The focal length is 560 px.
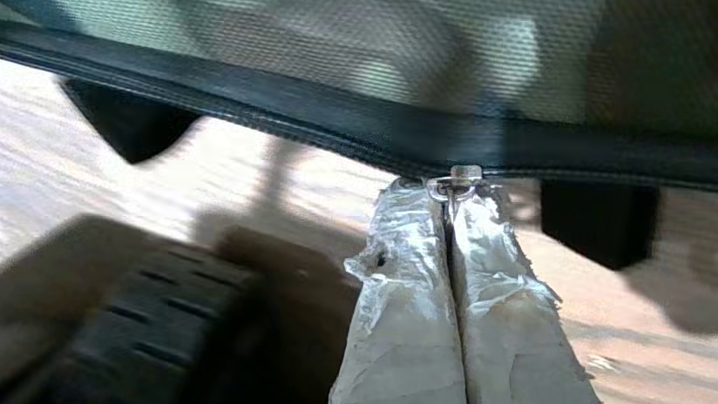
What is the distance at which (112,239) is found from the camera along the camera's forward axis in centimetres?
40.1

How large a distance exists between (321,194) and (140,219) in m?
0.14

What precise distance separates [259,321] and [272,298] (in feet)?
0.18

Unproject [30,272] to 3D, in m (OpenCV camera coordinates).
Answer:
(-0.248, 0.054, 0.438)

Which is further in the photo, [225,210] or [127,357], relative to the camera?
[225,210]

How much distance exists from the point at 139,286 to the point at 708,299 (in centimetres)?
29.6

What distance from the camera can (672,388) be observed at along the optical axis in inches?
12.46

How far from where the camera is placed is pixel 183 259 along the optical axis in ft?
1.02

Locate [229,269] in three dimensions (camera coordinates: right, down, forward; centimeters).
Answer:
(-7.1, 3.8, 31.4)

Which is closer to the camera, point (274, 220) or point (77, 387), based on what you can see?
point (77, 387)

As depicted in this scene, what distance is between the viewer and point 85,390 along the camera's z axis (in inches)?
10.15

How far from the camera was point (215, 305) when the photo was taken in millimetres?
283

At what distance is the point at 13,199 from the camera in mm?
415

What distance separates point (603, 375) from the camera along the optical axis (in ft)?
1.07

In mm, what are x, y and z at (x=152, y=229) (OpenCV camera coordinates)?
(-137, 19, 387)

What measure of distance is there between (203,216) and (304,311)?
0.09 meters

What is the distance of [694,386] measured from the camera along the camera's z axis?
0.31 meters

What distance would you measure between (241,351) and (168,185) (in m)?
0.12

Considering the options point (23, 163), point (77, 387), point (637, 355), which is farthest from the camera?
point (23, 163)

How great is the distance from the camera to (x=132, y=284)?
28.9cm

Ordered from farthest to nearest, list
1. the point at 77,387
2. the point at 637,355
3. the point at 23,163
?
the point at 23,163, the point at 637,355, the point at 77,387

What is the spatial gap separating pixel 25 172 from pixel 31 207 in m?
0.03

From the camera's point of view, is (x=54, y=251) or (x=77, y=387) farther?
(x=54, y=251)
